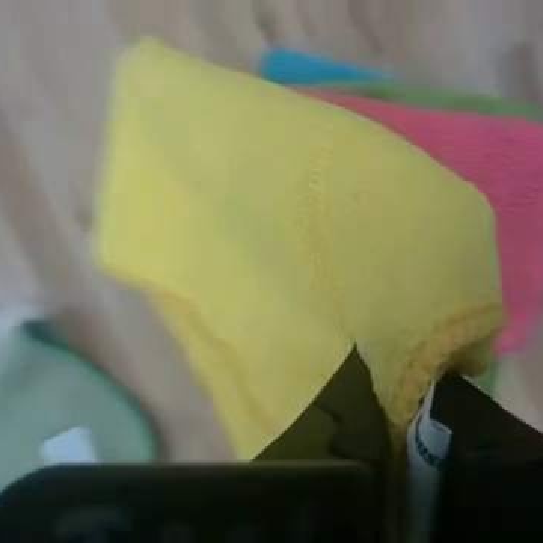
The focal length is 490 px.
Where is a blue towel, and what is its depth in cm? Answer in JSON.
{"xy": [291, 67], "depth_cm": 24.7}
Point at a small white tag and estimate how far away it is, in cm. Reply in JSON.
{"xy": [67, 450], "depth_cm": 32.6}
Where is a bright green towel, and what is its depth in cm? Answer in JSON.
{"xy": [39, 394], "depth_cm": 31.9}
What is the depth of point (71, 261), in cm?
31.4
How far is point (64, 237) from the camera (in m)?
0.312
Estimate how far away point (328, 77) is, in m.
0.245
